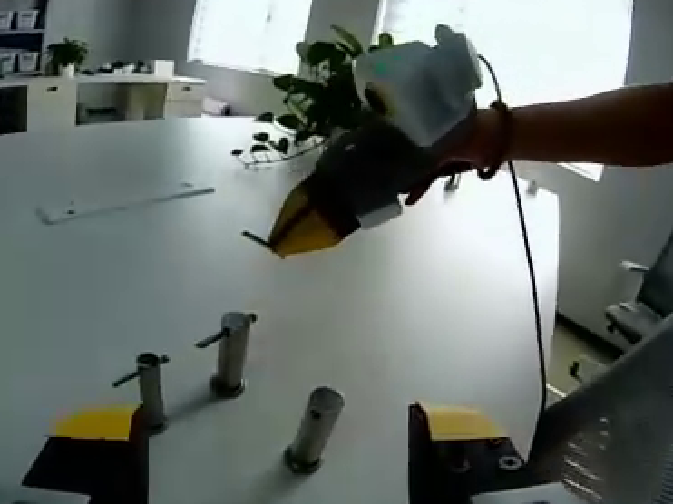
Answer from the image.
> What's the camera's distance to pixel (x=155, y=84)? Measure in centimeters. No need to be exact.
305 cm
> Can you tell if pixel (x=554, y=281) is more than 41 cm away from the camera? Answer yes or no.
Yes
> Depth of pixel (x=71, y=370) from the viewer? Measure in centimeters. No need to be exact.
23 cm
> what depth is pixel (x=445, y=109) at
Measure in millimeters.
223 mm
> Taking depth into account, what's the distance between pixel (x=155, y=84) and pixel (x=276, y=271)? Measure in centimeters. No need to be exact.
345 cm
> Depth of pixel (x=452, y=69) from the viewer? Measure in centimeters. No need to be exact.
20 cm
